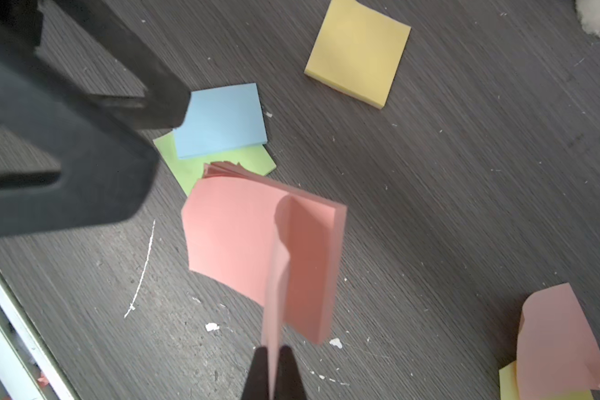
- If an object sitting exactly at the photo's centre swapped places with the pink page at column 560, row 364, which way would the pink page move, left or right?
- Left
- If I add a logo on one half, which half makes it overlap the pink page, left or right?
- Right
